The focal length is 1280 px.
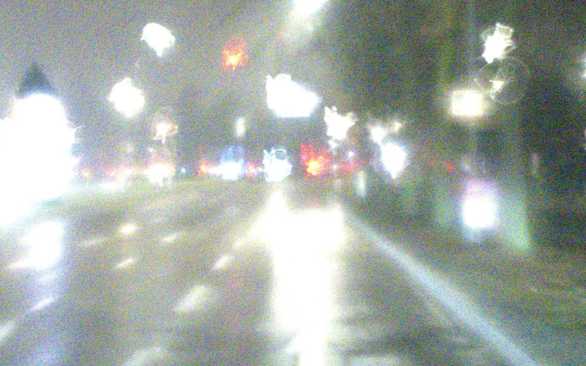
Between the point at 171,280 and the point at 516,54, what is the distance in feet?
19.8

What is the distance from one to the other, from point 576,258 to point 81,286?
7.39m

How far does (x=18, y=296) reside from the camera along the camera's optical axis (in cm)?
1567

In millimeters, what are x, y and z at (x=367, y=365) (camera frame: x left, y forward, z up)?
(-595, 10146, -1441)

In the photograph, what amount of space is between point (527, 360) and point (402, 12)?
21586 millimetres

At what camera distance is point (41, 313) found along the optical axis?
13716 mm

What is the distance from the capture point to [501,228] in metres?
23.2

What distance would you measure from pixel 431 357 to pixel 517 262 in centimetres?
821

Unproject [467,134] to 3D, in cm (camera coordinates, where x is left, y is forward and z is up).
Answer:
(-319, 2329, 88)

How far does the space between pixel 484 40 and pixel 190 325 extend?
1223 cm

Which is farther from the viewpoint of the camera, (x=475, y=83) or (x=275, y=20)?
(x=275, y=20)

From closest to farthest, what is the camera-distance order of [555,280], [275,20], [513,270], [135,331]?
[135,331]
[555,280]
[513,270]
[275,20]

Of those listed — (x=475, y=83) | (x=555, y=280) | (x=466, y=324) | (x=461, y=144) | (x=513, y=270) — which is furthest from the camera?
(x=461, y=144)

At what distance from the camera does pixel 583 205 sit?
38353mm

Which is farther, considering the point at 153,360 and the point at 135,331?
the point at 135,331

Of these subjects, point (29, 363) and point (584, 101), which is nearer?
point (29, 363)

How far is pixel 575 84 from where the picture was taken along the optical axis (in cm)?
4062

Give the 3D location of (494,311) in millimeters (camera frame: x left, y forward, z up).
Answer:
(-2041, 12890, -1288)

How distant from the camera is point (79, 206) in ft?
149

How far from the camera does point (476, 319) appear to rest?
1290 centimetres

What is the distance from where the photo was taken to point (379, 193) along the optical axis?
190 feet

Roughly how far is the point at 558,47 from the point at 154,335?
31.9m

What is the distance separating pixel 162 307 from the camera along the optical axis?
14.4 meters
